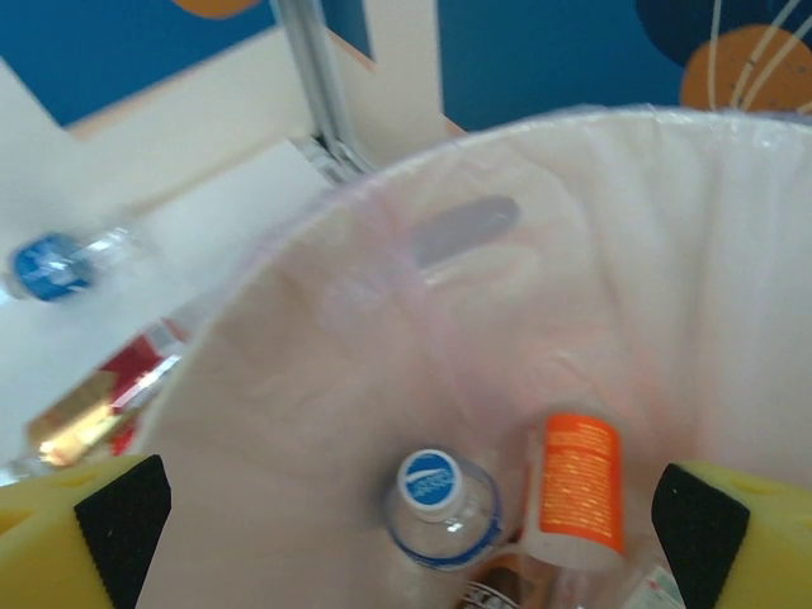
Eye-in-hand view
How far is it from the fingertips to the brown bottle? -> 251mm
